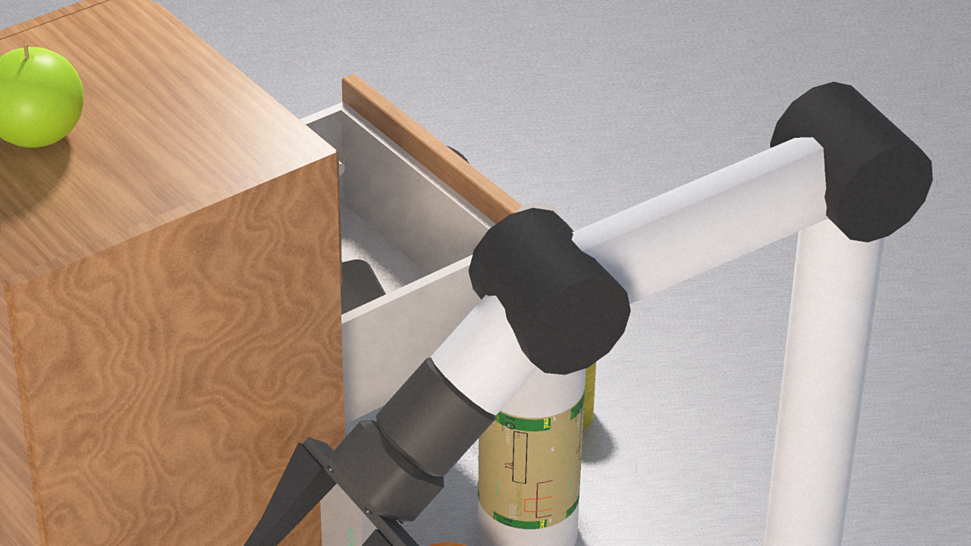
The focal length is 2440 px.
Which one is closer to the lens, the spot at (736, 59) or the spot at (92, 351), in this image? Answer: The spot at (92, 351)
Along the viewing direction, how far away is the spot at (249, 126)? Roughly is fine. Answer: About 1.6 metres
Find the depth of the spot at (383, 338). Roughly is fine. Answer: About 1.7 metres
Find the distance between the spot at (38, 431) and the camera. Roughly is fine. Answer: About 1.5 metres
